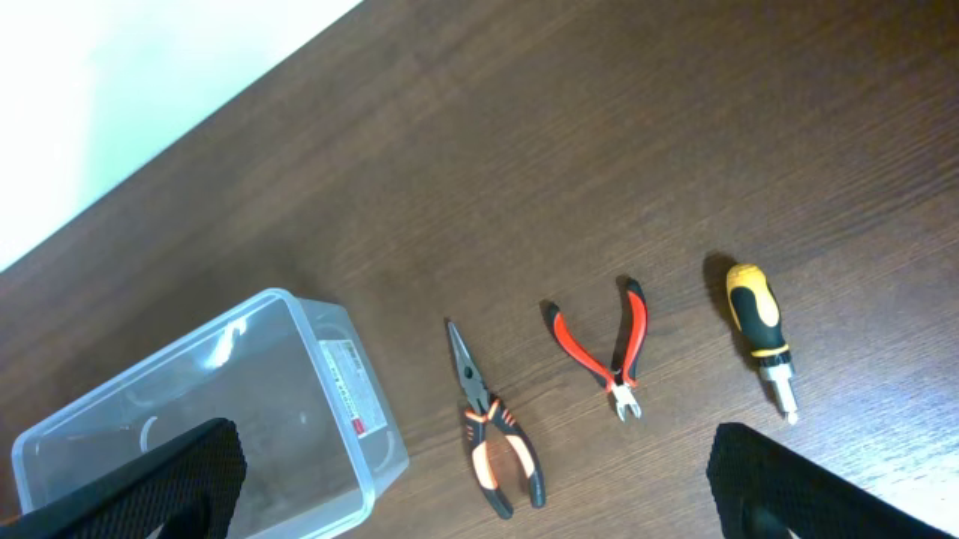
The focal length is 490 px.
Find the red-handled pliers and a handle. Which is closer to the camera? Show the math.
Red-handled pliers: at (618, 379), depth ≈ 38.6 cm
Handle: at (754, 306), depth ≈ 34.5 cm
Compare the depths: 34.5 < 38.6
Answer: handle
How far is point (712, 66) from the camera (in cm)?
39.5
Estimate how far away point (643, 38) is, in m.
0.412
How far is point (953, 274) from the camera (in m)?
0.339
